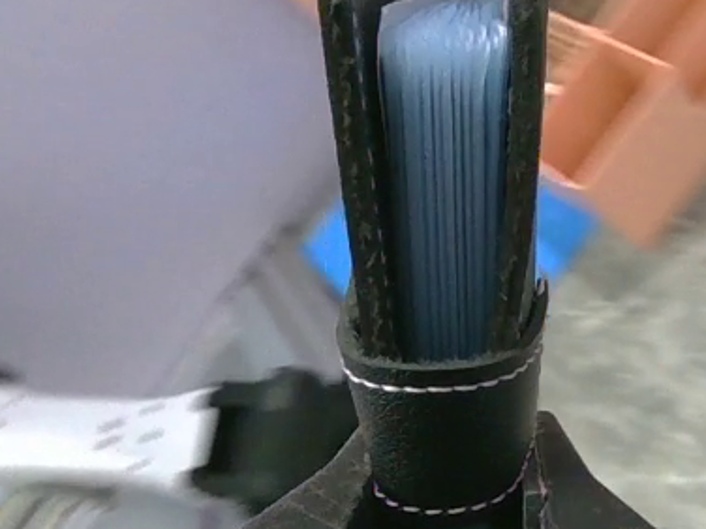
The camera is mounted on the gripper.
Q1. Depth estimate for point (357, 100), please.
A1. It's about 0.086 m away.

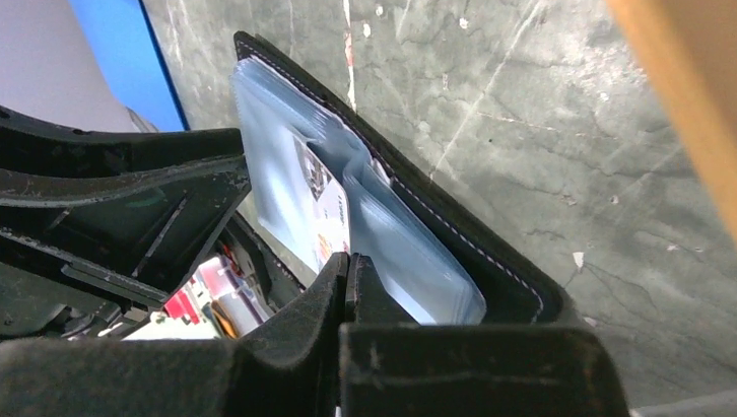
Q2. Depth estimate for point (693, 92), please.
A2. It's about 0.067 m away.

